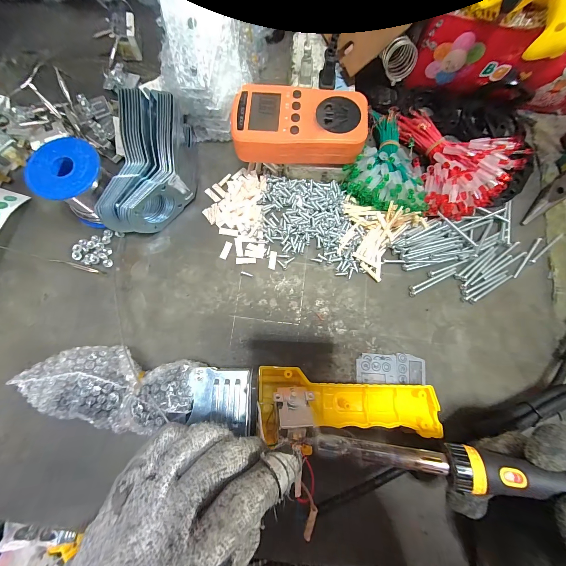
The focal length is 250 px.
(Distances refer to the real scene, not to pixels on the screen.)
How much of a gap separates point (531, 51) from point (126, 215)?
16.63 inches

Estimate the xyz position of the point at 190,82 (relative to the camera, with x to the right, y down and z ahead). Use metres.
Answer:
(-0.088, -0.191, 0.239)

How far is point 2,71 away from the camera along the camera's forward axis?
1.041ft

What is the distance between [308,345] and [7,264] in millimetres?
330

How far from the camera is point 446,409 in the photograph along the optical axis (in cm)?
24.2

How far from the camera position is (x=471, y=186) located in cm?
26.4

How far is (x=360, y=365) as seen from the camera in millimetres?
253

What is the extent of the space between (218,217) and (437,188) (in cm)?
23.8

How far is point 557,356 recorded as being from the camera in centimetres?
25.1

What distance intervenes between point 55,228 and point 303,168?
0.277 meters

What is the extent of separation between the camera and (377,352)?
0.258 m

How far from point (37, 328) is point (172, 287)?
0.137 metres

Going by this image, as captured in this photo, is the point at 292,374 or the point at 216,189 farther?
the point at 216,189

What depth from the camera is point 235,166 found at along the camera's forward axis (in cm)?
29.8

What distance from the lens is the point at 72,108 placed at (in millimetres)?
280

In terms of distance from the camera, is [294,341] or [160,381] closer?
[160,381]

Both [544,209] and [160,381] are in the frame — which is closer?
[160,381]

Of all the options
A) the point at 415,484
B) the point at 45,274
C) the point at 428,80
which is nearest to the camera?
the point at 415,484

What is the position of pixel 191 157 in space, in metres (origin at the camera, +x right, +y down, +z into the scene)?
(-0.110, -0.151, 0.301)

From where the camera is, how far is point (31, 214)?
278mm

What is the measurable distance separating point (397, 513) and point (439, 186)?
12.42 inches

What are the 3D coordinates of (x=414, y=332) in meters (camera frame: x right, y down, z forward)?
(0.139, 0.052, 0.264)

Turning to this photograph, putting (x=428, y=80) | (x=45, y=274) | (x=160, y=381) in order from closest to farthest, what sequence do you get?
1. (x=160, y=381)
2. (x=45, y=274)
3. (x=428, y=80)
